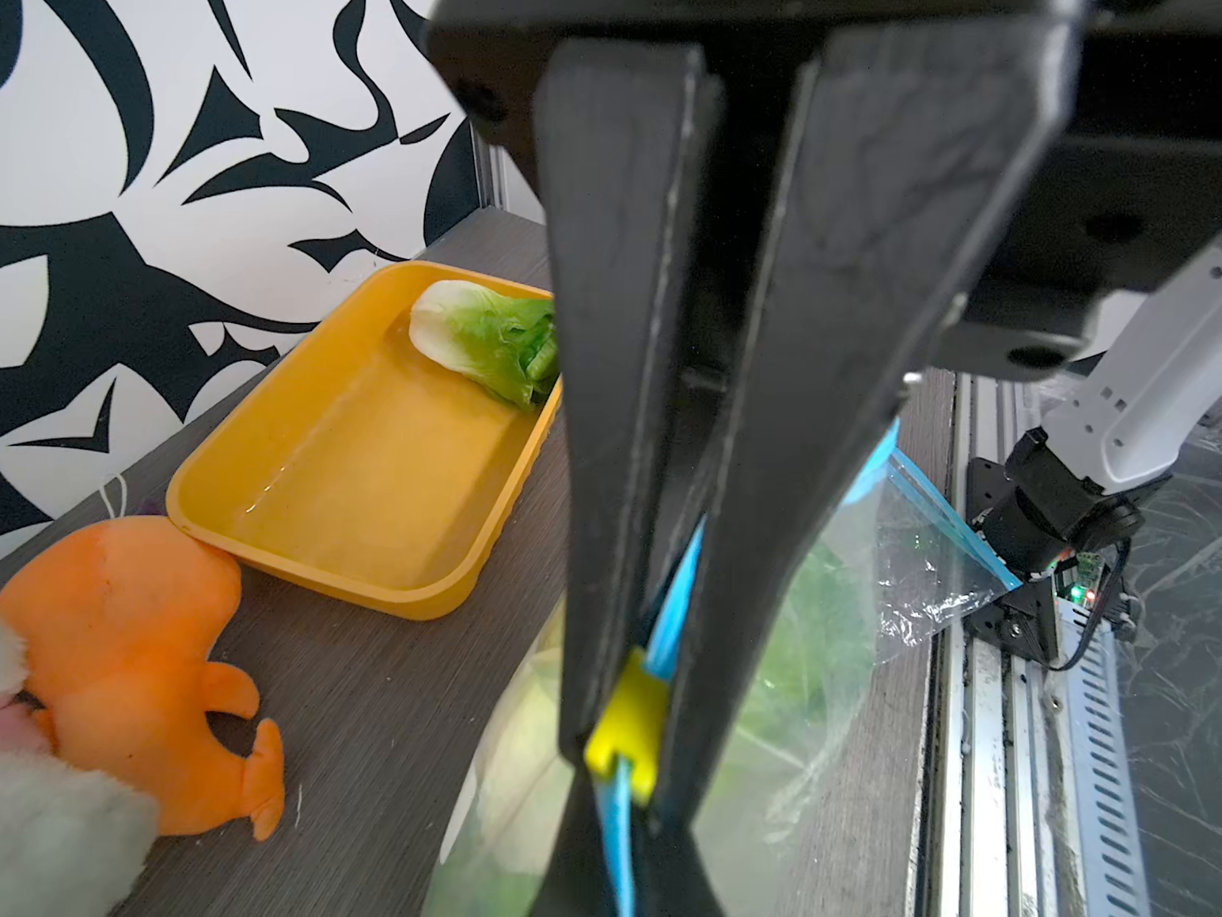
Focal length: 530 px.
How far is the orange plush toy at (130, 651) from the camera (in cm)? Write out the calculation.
Actual span ≈ 18.2 cm
Edge pixels: (99, 524), (176, 834)
Span in pixels = √((176 - 99)² + (834 - 524)²) = 319 px
Depth = focal length · actual span / span in pixels = 530 · 18.2 / 319 = 30.2 cm
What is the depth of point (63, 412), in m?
0.438
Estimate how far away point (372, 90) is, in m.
0.614
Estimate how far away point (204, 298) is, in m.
0.512
